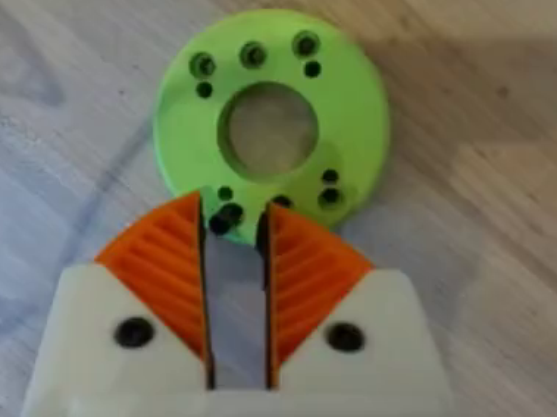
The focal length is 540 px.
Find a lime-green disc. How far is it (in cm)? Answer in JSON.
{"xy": [279, 47], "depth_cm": 19.2}
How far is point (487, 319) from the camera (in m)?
0.222
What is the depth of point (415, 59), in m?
0.205
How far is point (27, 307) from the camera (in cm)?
25.1
